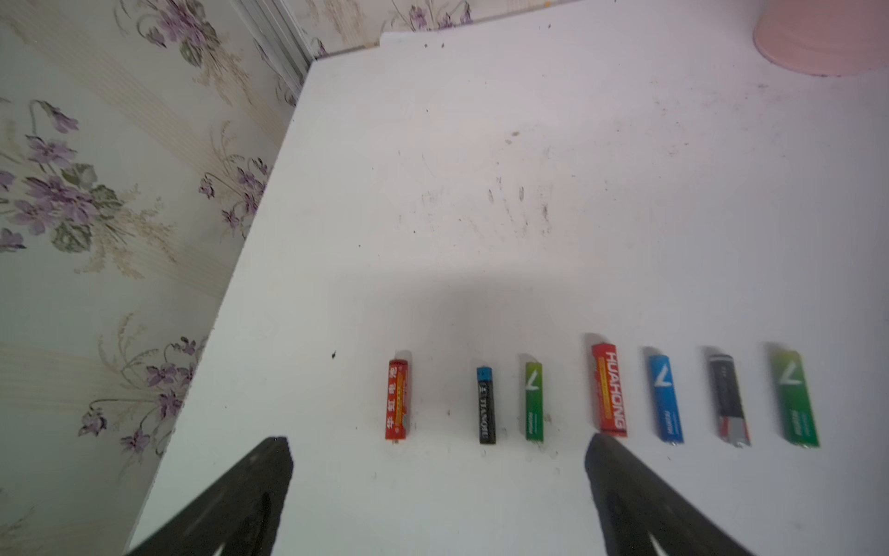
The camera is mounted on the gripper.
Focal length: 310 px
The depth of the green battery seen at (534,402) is 18.7 centimeters.
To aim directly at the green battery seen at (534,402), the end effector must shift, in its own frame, down.
